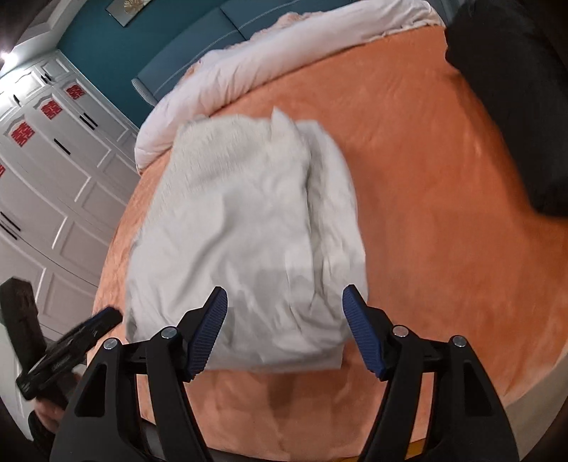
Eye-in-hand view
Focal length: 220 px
Which of the spot at pixel (193, 276) and the spot at pixel (116, 161) is at the greater distance from the camera? Answer in JSON. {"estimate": "spot at pixel (116, 161)"}
Let me know the depth of the spot at pixel (409, 236). (in centimetres) Answer in JSON. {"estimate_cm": 18.3}
I need to know which is nearer the camera, the spot at pixel (335, 404) or the spot at pixel (238, 110). Answer in JSON. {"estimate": "spot at pixel (335, 404)"}
